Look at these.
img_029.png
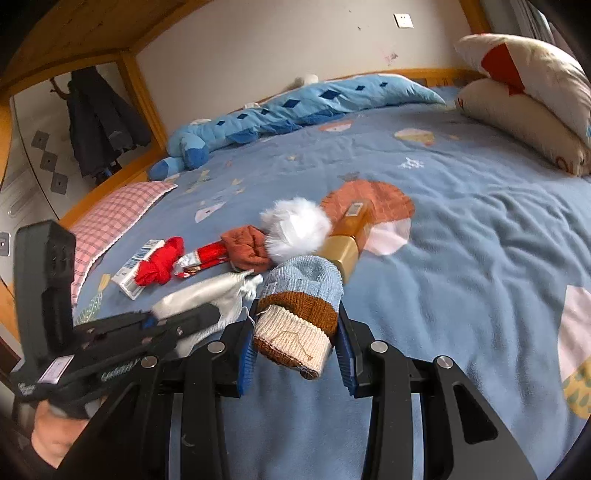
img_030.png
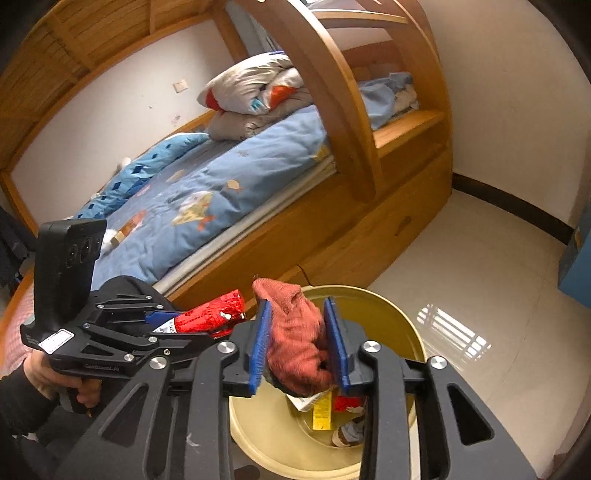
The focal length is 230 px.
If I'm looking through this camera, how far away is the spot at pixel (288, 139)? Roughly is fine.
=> Somewhere near 473 mm.
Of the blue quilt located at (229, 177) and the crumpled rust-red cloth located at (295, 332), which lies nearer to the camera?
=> The crumpled rust-red cloth is in front.
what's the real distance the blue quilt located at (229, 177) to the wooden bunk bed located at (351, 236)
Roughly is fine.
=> Straight line: 293 mm.
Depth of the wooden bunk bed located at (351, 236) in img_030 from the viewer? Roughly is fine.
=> It's roughly 489 mm from the lens.
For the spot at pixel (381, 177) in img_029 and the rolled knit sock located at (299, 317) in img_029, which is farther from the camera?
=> The spot at pixel (381, 177) in img_029 sits farther back.
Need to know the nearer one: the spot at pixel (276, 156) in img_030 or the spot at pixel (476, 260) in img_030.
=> The closer one is the spot at pixel (276, 156) in img_030.
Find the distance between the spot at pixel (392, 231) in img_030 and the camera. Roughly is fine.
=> The depth is 575 mm.
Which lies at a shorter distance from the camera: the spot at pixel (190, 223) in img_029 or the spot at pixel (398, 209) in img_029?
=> The spot at pixel (398, 209) in img_029 sits closer.
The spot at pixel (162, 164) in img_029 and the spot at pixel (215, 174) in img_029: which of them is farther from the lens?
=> Probably the spot at pixel (162, 164) in img_029.
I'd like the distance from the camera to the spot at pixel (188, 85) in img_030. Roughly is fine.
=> The spot at pixel (188, 85) in img_030 sits about 1169 mm away.
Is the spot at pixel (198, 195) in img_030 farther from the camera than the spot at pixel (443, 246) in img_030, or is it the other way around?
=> The spot at pixel (443, 246) in img_030 is further.
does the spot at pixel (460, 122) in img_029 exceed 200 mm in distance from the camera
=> Yes.
